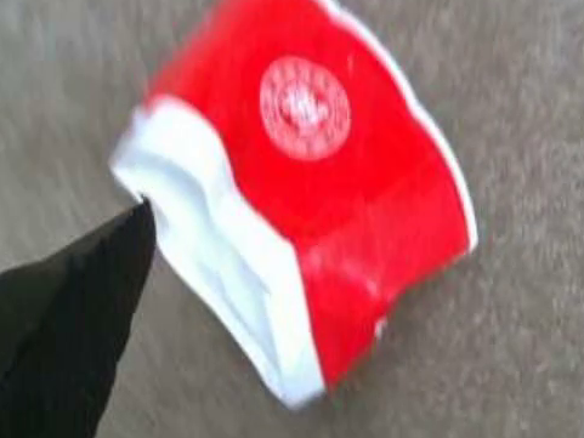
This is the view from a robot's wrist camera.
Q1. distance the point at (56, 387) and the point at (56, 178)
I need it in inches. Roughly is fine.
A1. They're about 8in apart.

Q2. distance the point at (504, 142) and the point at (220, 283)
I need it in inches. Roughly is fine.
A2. They're about 7in apart.

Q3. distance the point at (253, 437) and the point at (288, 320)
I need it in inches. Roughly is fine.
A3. They're about 2in apart.

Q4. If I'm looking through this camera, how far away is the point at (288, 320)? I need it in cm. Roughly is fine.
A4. 22cm.

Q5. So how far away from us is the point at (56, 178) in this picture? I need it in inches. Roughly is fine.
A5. Maybe 11in.

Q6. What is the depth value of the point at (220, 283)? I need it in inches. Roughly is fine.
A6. Around 9in.

